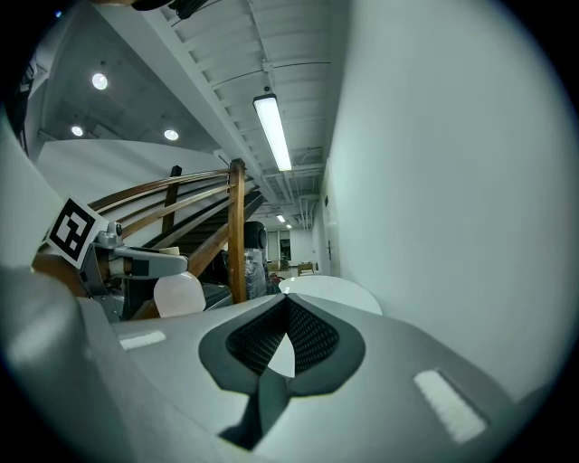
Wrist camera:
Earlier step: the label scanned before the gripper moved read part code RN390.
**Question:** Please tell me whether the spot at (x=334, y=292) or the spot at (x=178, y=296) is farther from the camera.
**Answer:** spot at (x=334, y=292)

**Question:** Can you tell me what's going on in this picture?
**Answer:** A fisheye view past a gripper shows an indoor space with a white wall on the right, a staircase with wooden railings on the left, and lights on the ceiling.

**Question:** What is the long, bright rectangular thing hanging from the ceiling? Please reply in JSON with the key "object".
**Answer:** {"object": "ceiling light"}

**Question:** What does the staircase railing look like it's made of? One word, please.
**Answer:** Wood

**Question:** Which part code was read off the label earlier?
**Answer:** Part code RN390

